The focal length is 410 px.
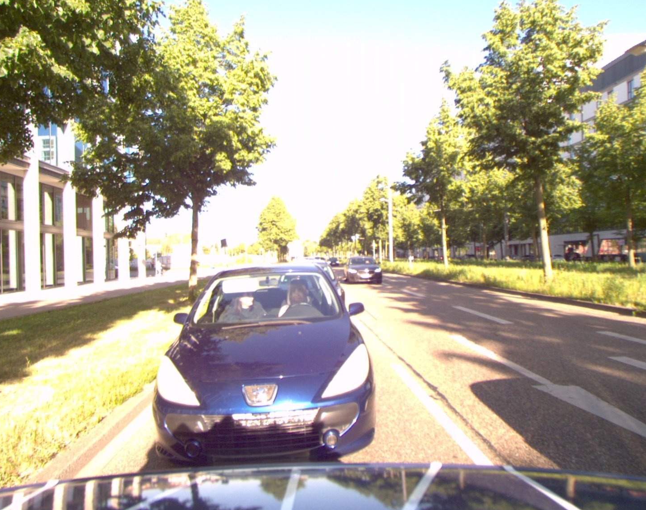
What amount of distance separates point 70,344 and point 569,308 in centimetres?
1227

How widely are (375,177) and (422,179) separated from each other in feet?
68.0

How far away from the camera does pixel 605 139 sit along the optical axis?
25156mm

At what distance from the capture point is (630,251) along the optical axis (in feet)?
83.5

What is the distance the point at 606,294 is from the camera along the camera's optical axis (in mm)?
10645

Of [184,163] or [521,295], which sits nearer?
[184,163]

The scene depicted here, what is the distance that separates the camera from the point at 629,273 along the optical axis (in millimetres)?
22876

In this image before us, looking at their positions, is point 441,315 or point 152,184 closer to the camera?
point 441,315

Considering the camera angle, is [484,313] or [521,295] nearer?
[484,313]

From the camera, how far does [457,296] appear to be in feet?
49.5

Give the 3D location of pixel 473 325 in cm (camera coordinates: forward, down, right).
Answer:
(943, 159, 334)

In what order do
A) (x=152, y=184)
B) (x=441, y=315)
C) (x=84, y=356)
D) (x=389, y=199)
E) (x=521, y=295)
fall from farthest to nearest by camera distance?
(x=389, y=199) → (x=521, y=295) → (x=152, y=184) → (x=441, y=315) → (x=84, y=356)

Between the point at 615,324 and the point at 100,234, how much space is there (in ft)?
98.3

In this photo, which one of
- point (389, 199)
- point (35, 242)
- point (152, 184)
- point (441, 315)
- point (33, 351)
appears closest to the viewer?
point (33, 351)

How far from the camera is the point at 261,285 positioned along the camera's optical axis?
4.43 meters

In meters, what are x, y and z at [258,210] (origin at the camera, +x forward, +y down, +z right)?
(52.69, -5.74, -8.62)

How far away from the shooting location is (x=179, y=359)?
3.26 m

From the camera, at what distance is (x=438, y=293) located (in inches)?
648

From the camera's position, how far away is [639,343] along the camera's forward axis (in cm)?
745

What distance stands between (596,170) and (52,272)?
37.4 m

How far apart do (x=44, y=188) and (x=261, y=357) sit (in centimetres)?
3036

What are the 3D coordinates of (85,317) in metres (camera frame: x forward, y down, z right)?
(11.49, 1.83, -6.96)

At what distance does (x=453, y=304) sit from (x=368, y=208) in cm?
3093
